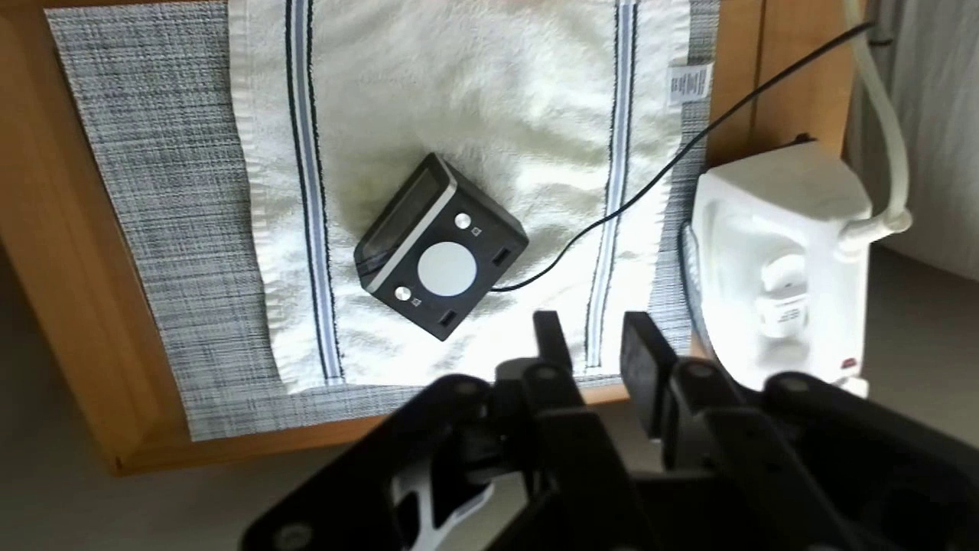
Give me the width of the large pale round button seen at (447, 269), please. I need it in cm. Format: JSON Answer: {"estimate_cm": 4.1}
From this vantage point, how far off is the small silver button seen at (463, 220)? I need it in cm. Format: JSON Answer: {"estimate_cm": 37.3}
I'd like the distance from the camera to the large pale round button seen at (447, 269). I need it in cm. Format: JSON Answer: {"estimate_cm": 38.7}
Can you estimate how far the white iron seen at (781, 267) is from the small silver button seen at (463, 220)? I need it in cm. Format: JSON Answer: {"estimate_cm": 24.2}
